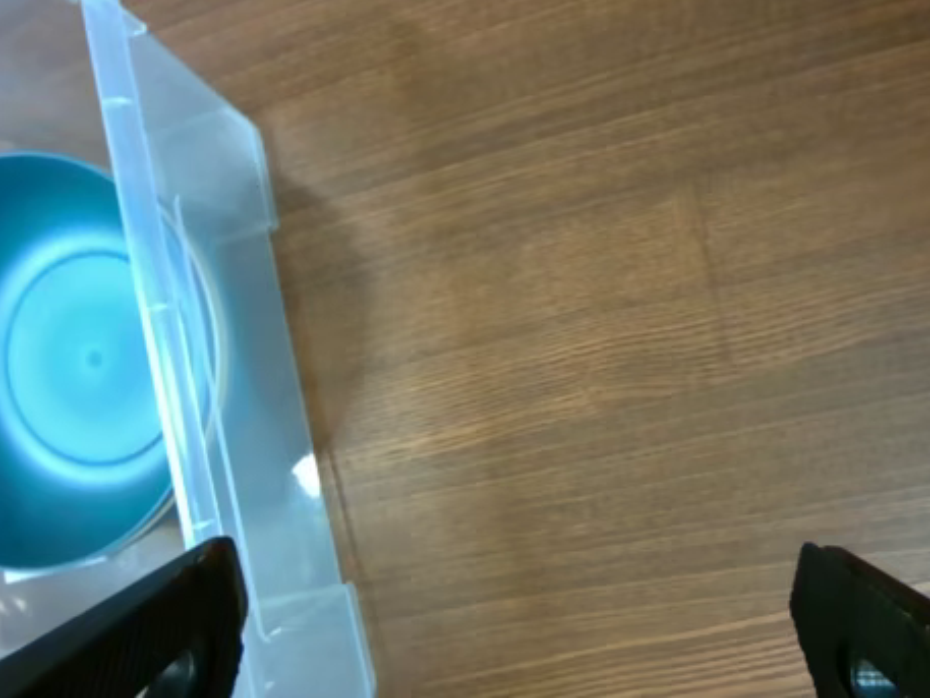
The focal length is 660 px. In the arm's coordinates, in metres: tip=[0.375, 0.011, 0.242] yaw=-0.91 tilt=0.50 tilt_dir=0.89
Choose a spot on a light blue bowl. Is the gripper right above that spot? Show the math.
Light blue bowl: at (27, 450)
Where the gripper would land: (595, 424)
Gap right in the picture ≈ -0.311 m
Gap up in the picture ≈ -0.019 m
Picture right, in the arm's axes = (cos(yaw), sin(yaw)) = (cos(-0.91), sin(-0.91)) = (0.614, -0.790)
Picture up, in the arm's axes = (-sin(yaw), cos(yaw)) = (0.790, 0.614)
Move = gap right * picture right + gap up * picture up = -0.311 * (0.614, -0.790) + (-0.019) * (0.790, 0.614) = (-0.206, 0.234) m
Goal = tip + move = (0.375, 0.011) + (-0.206, 0.234) = (0.169, 0.245) m
Distance to move = sqrt((-0.206)^2 + 0.234^2) = 0.312 m
Lined up (within 0.02 m)? 0.312 >= 0.02, so no
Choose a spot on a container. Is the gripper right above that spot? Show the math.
Container: at (33, 74)
Where the gripper would land: (595, 424)
Gap right in the picture ≈ -0.259 m
Gap up in the picture ≈ 0.164 m
Picture right, in the arm's axes = (cos(yaw), sin(yaw)) = (cos(-0.91), sin(-0.91)) = (0.614, -0.790)
Picture up, in the arm's axes = (-sin(yaw), cos(yaw)) = (0.790, 0.614)
Move = gap right * picture right + gap up * picture up = -0.259 * (0.614, -0.790) + 0.164 * (0.790, 0.614) = (-0.029, 0.305) m
Goal = tip + move = (0.375, 0.011) + (-0.029, 0.305) = (0.346, 0.316) m
Distance to move = sqrt((-0.029)^2 + 0.305^2) = 0.306 m
Lined up (within 0.02 m)? 0.306 >= 0.02, so no
